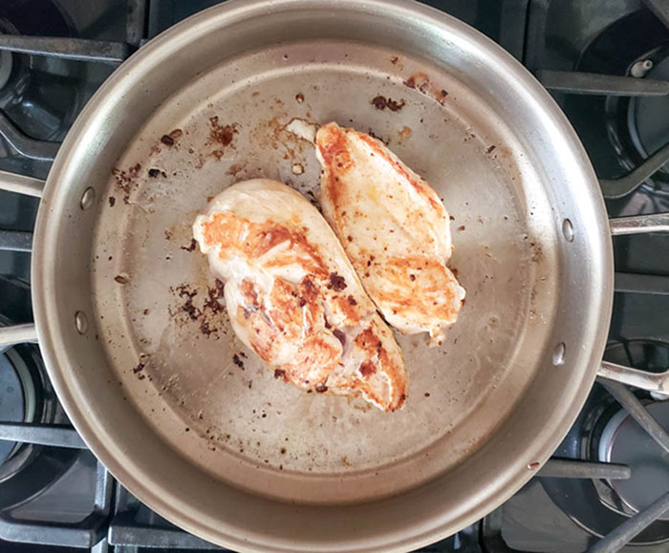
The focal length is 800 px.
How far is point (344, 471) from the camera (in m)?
0.523
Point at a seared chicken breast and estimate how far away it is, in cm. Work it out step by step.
Position in the image: (298, 294)
Opposite edges: (220, 195), (388, 409)
Apparent span = sqrt((388 - 220)^2 + (409 - 195)^2) = 272 px
True span ≈ 16.5 cm
Distance = focal length * true span / apparent span = 800 * 16.5 / 272 = 48.5 cm
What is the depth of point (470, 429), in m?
0.529
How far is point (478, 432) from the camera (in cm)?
52.9
